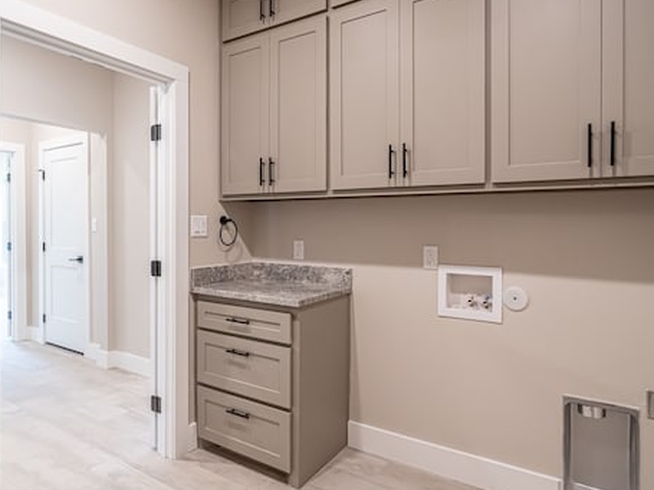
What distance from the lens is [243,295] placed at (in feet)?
7.58

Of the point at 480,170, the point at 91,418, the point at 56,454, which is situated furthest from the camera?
the point at 91,418

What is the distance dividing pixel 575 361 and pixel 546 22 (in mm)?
1435

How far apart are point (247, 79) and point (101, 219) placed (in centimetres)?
225

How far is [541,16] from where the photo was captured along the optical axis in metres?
1.87

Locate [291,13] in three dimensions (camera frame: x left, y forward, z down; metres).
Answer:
(0.20, 2.43, -1.25)

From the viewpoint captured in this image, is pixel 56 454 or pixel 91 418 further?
pixel 91 418

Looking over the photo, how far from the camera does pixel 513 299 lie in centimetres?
222

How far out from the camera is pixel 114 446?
98.9 inches

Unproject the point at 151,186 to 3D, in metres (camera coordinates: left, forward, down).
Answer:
(1.01, 2.51, -0.34)

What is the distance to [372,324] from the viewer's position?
101 inches

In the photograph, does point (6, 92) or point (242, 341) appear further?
point (6, 92)

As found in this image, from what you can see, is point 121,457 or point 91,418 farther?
point 91,418

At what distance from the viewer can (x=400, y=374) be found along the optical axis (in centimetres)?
251

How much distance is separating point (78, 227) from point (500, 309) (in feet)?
12.7

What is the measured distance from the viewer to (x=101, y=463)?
2317mm

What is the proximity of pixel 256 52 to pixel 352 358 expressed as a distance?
184 cm

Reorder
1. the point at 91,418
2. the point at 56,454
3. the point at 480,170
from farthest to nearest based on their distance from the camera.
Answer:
the point at 91,418 → the point at 56,454 → the point at 480,170

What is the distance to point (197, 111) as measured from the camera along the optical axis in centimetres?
256

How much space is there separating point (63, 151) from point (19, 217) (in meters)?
1.04

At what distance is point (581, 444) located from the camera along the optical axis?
213 cm

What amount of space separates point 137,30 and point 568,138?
6.63 ft

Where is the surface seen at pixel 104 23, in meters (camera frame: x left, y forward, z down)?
(1.04, 2.03, -1.03)
